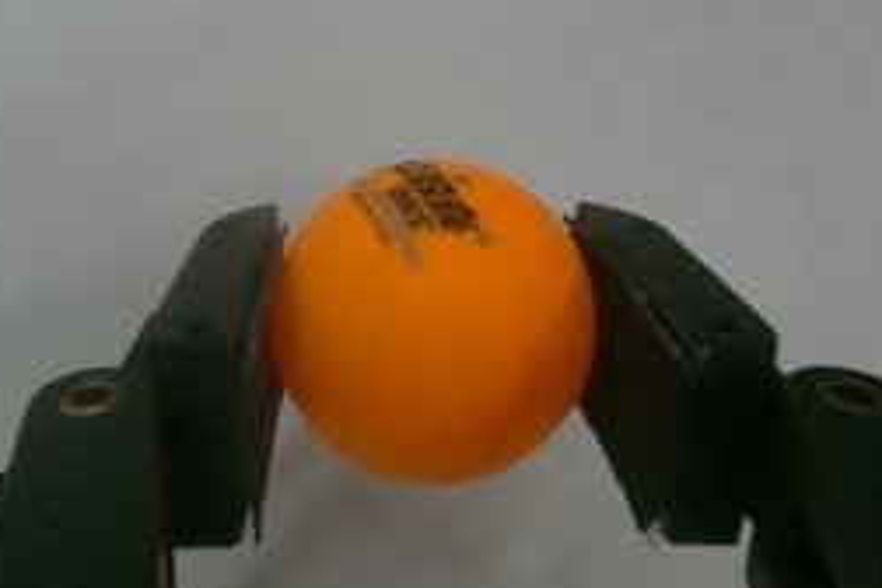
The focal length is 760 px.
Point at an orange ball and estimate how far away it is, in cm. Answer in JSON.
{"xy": [432, 306], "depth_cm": 6.8}
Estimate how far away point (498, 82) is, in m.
0.197
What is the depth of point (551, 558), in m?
0.132
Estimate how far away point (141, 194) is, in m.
0.161
